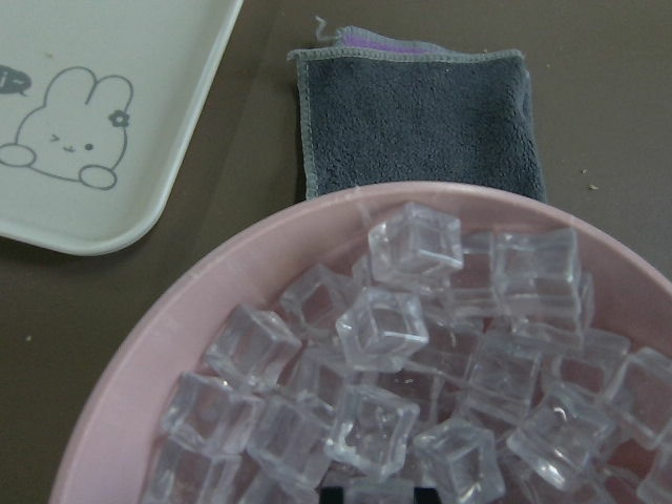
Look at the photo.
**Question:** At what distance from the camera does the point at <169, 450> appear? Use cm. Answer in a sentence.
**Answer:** From the viewpoint of this photo, the point at <169, 450> is 15.7 centimeters away.

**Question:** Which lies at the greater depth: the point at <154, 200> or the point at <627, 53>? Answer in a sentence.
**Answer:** Comparing the point at <154, 200> with the point at <627, 53>, the object at greater depth is the point at <627, 53>.

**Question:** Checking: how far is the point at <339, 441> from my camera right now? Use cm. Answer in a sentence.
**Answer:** The point at <339, 441> has a depth from the camera of 16.8 centimeters.

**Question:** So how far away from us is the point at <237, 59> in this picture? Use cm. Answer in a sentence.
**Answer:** Along the camera's viewing axis, the point at <237, 59> is 26.9 centimeters out.

